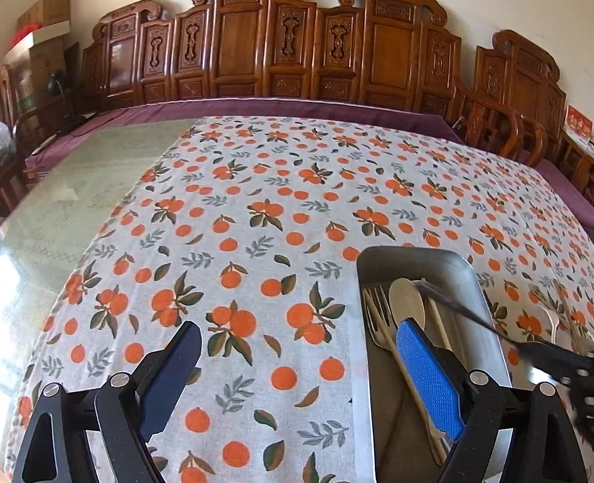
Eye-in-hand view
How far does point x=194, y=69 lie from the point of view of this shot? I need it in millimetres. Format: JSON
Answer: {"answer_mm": 1083}
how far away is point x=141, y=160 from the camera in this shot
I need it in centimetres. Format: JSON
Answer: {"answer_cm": 46.2}
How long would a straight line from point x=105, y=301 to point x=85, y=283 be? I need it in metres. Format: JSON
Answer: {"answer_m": 0.048}
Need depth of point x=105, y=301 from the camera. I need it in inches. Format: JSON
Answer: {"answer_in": 9.5}
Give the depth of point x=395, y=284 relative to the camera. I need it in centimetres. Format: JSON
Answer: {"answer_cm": 25.1}
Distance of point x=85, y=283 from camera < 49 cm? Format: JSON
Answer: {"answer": true}
